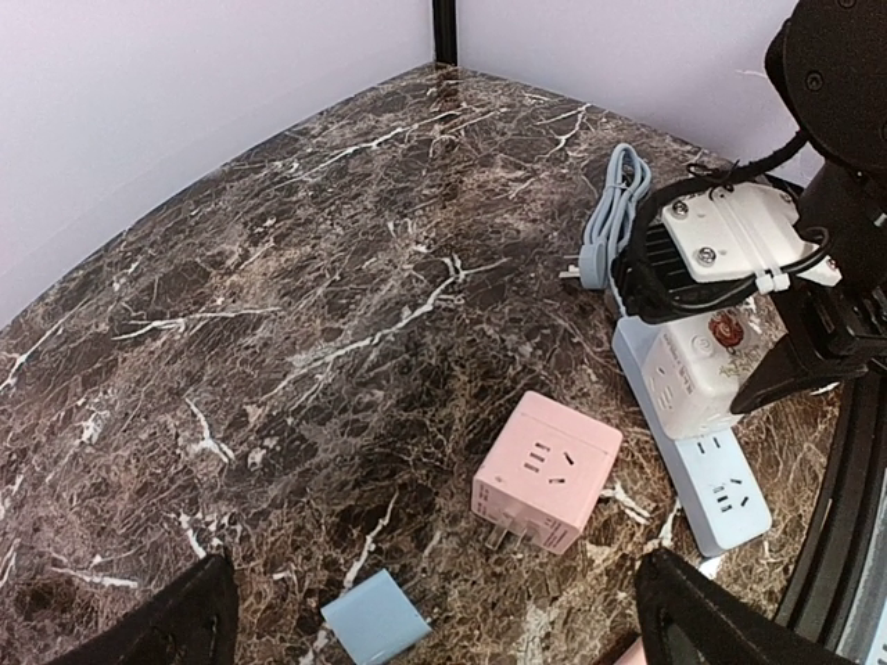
In this image, is the small blue square less than 10 centimeters from the tips of the fingers?
Nope.
The adapter at 537,485 — left of the gripper or not?
Nope.
How far must the jaws travel forward to reach the level of the adapter at 537,485?
10.6 centimeters.
